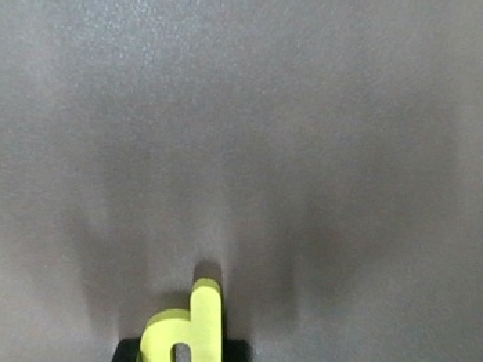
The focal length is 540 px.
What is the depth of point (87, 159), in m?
0.148
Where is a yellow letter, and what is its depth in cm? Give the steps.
Pixel: (197, 329)
Edges: (141, 339), (220, 339)
Apparent span = 220 - 141 = 79 px
Actual span: about 2.2 cm
Depth = focal length * actual span / apparent span = 540 * 2.2 / 79 = 15.0 cm
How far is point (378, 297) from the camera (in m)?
0.154
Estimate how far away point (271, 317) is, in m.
0.155
